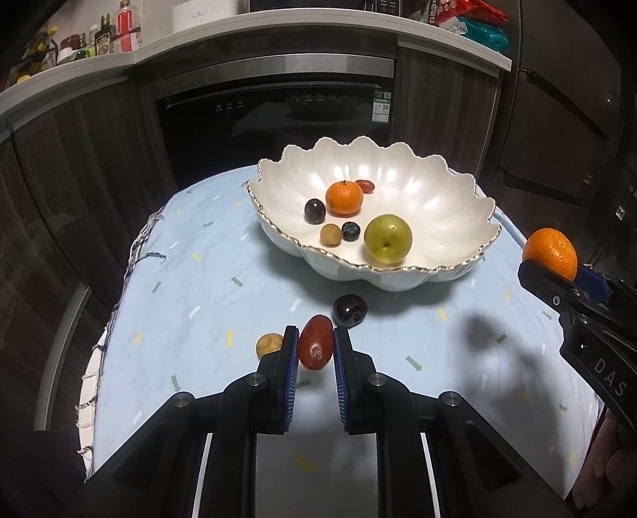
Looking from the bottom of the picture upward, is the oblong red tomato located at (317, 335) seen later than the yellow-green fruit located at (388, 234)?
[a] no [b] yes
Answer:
a
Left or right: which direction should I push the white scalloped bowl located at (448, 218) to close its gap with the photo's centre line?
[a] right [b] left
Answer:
b
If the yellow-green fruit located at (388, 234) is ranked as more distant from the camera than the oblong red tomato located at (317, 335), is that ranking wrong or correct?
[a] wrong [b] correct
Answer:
b
